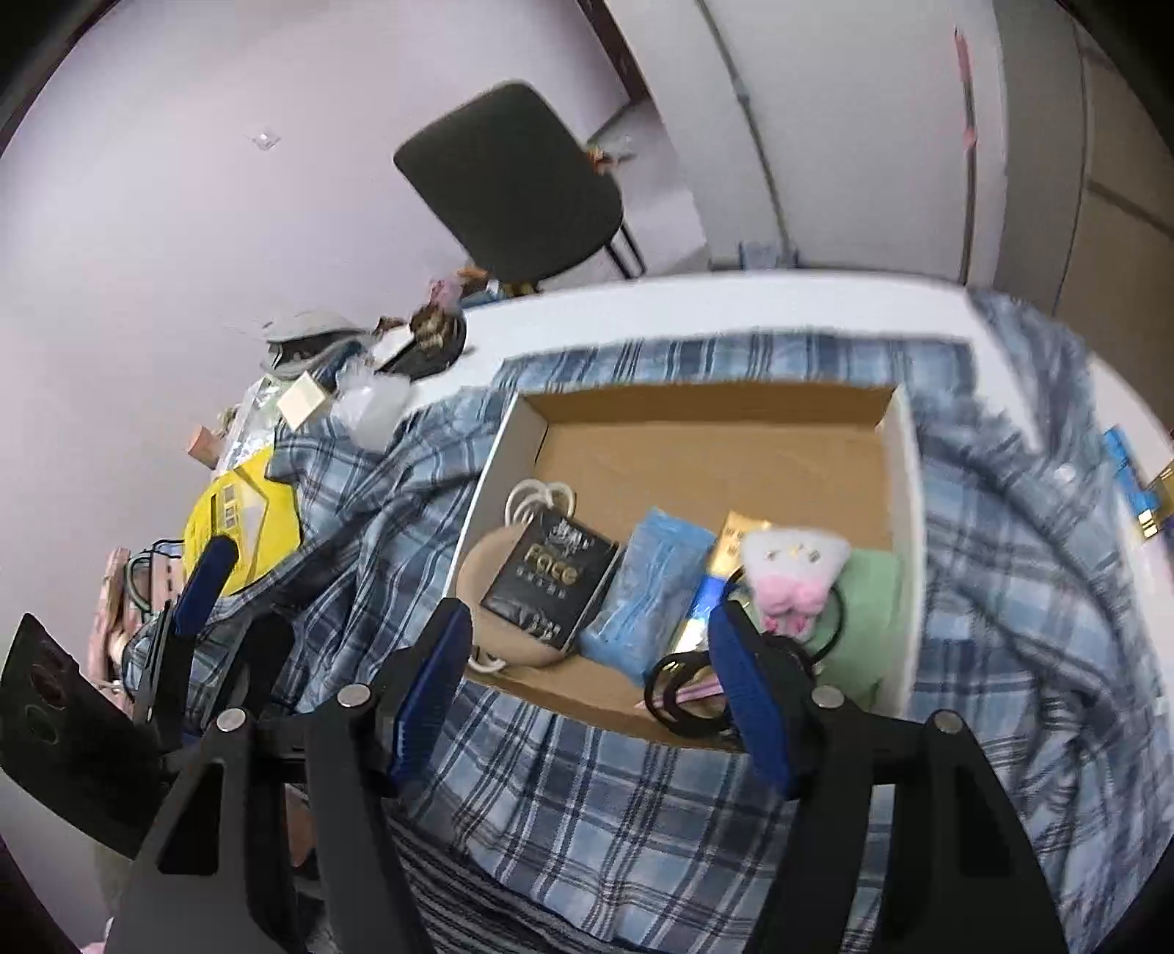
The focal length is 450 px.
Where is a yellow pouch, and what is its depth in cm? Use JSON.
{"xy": [241, 514], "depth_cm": 40.5}
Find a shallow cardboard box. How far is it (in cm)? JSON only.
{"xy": [704, 411], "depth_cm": 26.3}
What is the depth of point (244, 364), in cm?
122.1
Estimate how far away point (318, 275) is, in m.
1.389
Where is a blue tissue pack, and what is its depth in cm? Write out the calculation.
Pixel: (647, 585)
Edges: (612, 667), (688, 522)
Size in the image = sqrt((688 - 612)^2 + (667 - 522)^2) = 164 px
True size: about 8.4 cm
Depth = focal length * true size / size in the image = 450 * 8.4 / 164 = 23.0 cm
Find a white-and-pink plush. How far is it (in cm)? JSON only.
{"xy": [789, 578], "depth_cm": 16.0}
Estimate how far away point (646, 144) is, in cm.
237.3
